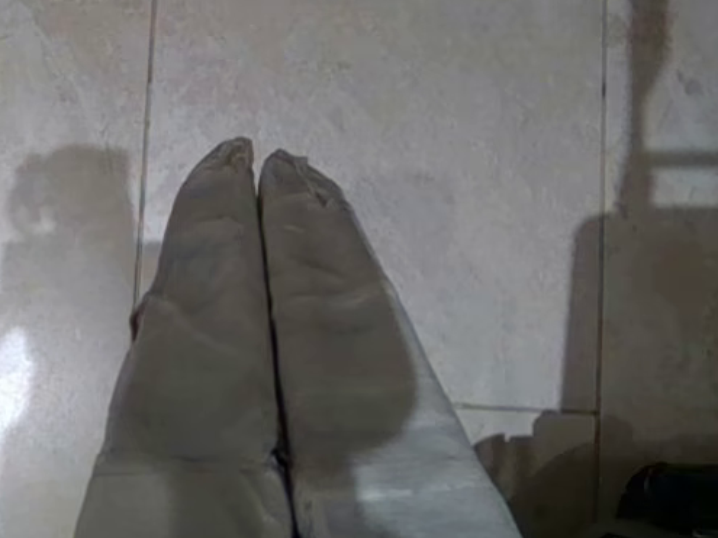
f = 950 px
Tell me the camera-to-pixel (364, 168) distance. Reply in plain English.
69.3 centimeters.

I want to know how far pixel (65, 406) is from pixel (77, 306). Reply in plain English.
Just about 7.1 centimeters.

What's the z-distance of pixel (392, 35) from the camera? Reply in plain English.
Somewhere near 70.1 centimeters.

